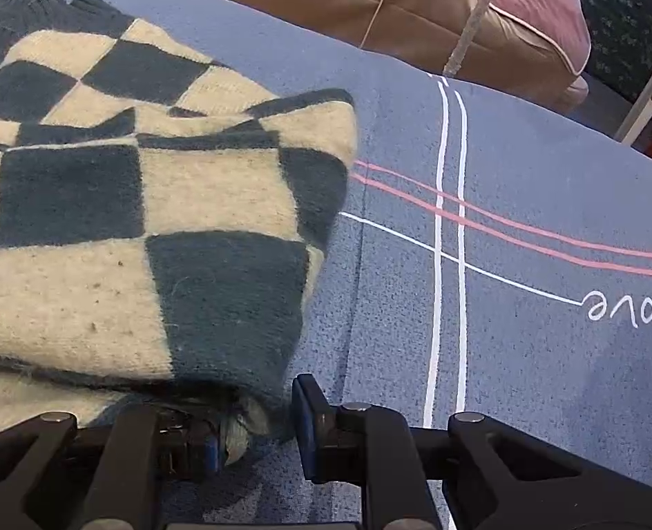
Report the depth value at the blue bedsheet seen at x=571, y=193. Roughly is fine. Approx. 30 centimeters
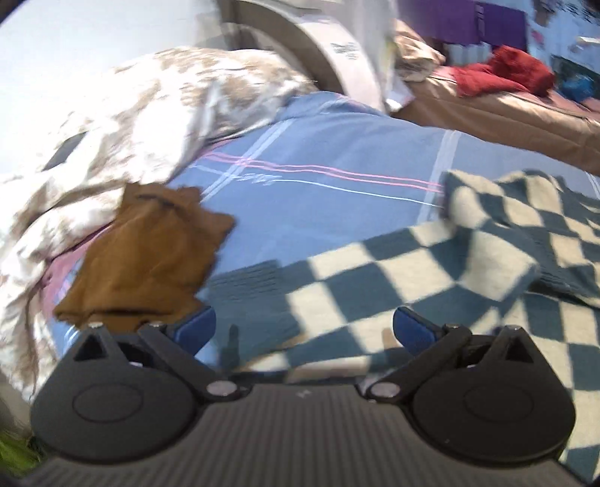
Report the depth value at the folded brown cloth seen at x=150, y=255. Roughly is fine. Approx. 23 centimeters
